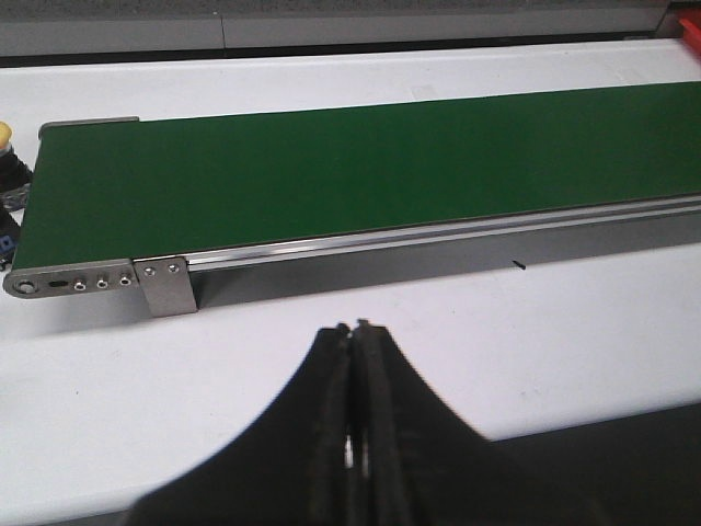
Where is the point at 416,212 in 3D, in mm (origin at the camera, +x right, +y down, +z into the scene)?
(50, -20, 410)

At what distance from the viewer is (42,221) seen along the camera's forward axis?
14.99 inches

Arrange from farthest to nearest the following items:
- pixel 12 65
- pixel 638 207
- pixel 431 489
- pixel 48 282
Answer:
pixel 12 65 > pixel 638 207 > pixel 48 282 > pixel 431 489

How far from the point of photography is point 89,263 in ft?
1.18

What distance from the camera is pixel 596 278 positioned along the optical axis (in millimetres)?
471

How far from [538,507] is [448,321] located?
38.1cm

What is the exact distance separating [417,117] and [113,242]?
10.87 inches

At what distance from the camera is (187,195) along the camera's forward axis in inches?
16.03

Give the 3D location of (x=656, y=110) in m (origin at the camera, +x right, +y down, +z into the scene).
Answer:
(0.293, -0.123, 0.520)

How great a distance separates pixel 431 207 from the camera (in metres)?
0.41

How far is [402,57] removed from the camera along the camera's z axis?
67.9cm

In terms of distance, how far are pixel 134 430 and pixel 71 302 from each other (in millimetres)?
120

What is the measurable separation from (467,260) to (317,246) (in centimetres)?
15.2

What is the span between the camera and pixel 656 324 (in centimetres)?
44.6

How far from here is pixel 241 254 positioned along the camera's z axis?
0.38m

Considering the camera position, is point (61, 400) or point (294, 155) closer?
point (61, 400)

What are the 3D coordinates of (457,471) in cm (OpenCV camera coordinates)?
(1.3, 2.8, 6.6)

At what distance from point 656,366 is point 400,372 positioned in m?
0.40

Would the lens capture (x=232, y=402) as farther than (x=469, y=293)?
No

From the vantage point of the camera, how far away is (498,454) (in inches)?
2.73

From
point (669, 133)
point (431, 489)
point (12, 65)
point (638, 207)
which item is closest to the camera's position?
point (431, 489)

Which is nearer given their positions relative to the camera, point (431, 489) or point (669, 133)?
point (431, 489)

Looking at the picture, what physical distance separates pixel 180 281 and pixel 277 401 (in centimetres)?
32.1
